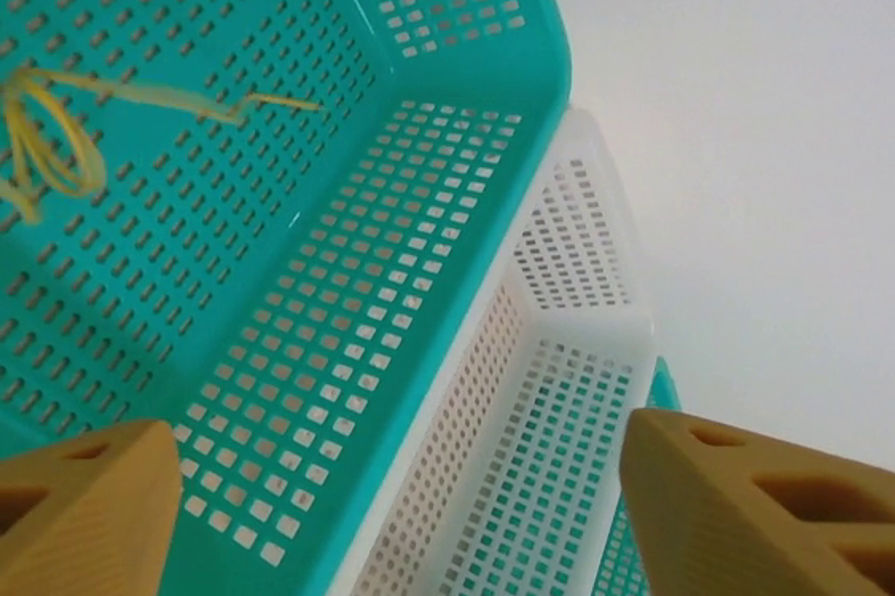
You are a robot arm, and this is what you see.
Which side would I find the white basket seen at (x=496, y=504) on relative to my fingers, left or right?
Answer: right
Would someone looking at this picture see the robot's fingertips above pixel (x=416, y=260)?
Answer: no
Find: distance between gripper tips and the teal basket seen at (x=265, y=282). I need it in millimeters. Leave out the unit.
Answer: 232
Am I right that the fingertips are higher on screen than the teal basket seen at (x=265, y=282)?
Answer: no
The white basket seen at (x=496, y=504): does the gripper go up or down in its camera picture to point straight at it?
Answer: down
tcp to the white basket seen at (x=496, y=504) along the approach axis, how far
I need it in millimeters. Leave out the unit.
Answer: 253
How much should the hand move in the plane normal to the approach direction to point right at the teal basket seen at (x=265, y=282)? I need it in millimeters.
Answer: left 65, down 99
